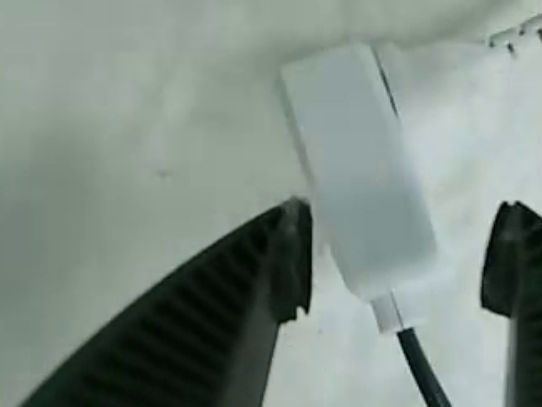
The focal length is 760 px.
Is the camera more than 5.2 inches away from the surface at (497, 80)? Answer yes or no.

Yes.

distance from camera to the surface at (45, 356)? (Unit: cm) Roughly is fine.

20 centimeters.

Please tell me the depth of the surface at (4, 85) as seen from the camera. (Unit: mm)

194 millimeters.

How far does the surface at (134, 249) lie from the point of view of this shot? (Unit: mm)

197 millimeters.

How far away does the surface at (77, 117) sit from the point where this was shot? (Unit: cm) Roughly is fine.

19 centimeters.

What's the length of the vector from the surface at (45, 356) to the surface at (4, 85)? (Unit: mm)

69 millimeters.

